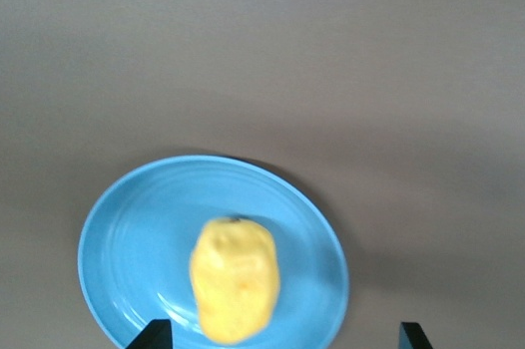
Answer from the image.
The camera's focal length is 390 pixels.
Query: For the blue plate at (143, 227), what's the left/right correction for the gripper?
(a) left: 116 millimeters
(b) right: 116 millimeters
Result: (a)
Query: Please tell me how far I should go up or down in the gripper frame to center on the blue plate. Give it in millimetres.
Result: up: 16 millimeters
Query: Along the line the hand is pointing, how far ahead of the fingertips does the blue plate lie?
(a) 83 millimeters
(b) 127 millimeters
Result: (b)
